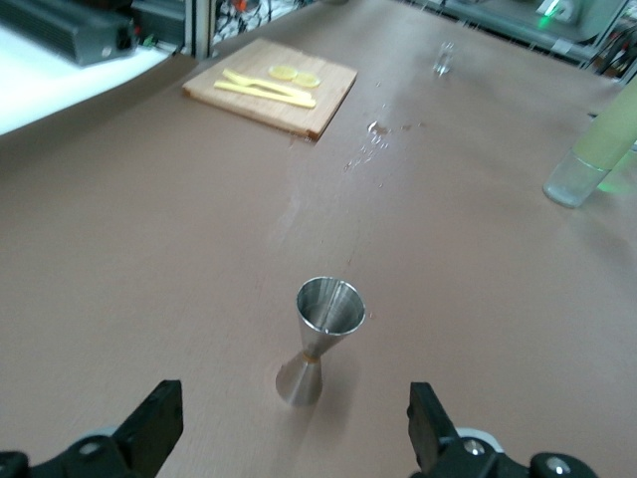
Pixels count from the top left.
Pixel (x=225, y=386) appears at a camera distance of 32 centimetres.
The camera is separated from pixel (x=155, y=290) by 37 centimetres.
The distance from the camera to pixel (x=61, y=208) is 41 centimetres.
